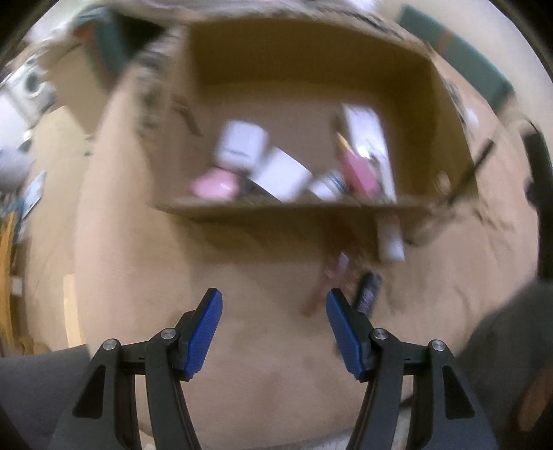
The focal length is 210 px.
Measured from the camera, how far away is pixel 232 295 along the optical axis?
0.177m

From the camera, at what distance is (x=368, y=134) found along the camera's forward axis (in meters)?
0.204

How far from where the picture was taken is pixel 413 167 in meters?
0.228

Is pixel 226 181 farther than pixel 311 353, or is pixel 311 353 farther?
pixel 226 181

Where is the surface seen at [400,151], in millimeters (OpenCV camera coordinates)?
(166, -111, 229)

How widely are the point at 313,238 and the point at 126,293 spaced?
19.1cm

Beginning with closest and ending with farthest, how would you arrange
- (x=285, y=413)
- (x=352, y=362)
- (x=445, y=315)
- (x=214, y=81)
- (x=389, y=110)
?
(x=352, y=362) < (x=285, y=413) < (x=445, y=315) < (x=214, y=81) < (x=389, y=110)

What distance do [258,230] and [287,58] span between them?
19.8 centimetres

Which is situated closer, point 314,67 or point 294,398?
point 294,398

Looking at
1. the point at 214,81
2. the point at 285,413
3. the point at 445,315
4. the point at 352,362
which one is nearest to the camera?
the point at 352,362

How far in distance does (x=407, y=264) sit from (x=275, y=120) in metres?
0.215

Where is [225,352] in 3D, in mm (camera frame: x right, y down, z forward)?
(-42, 100, 161)

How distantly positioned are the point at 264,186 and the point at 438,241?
22.2cm

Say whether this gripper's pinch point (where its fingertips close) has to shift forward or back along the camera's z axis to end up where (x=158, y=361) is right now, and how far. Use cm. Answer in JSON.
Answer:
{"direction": "back", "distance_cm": 7.7}

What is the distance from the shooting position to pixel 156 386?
0.143ft

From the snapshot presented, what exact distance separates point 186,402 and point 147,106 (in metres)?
0.322

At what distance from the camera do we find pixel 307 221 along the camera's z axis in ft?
0.665

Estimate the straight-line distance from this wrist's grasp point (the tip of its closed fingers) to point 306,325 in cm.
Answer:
6.8

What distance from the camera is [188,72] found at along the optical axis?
0.148 meters

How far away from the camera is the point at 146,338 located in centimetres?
15.6

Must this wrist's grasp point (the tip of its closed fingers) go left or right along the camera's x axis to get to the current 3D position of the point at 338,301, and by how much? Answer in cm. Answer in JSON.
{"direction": "right", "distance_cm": 3.2}

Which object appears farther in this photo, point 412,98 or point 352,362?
point 412,98

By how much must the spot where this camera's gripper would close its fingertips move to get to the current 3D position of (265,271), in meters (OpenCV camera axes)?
(-0.007, -0.003, 0.055)

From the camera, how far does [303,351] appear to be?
166 mm

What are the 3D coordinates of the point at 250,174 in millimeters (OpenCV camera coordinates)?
(-22, -57, 191)

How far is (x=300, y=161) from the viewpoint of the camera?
21.5 cm

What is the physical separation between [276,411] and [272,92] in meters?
0.339
